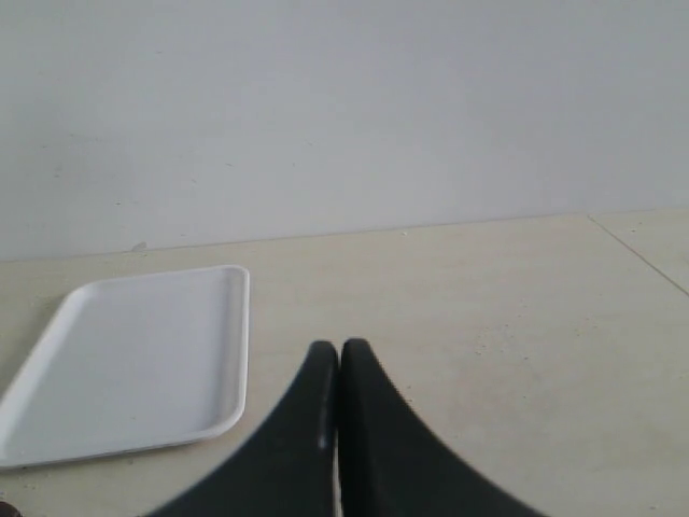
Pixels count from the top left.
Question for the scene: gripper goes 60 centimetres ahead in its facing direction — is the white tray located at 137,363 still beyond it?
no
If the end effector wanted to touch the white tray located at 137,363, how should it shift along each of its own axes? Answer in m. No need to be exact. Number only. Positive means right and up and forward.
[-0.18, -0.20, 0.30]
